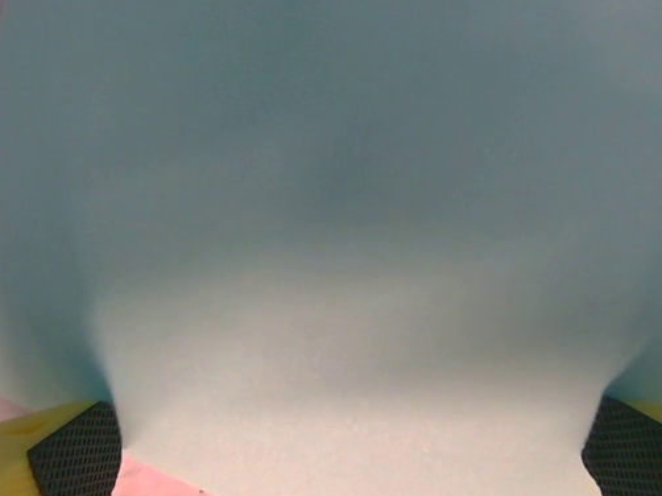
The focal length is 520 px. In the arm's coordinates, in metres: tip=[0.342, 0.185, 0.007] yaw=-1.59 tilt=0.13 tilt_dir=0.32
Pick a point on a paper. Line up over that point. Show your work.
Paper: at (344, 191)
Where the gripper would land: (356, 423)
Offset right in the image ≈ -0.002 m
Offset up in the image ≈ 0.044 m
Image right, in the arm's axes = (cos(yaw), sin(yaw)) = (cos(-1.59), sin(-1.59)) = (-0.019, -1.000)
Image up, in the arm's axes = (-sin(yaw), cos(yaw)) = (1.000, -0.019)
Move = offset right × image right + offset up × image up = -0.002 × (-0.019, -1.000) + 0.044 × (1.000, -0.019) = (0.044, 0.001) m
Target = tip + move = (0.342, 0.185) + (0.044, 0.001) = (0.386, 0.186) m
Distance to move = √(0.044² + 0.001²) = 0.044 m
Already lined up (within 0.02 m)? 0.044 ≥ 0.02, so no
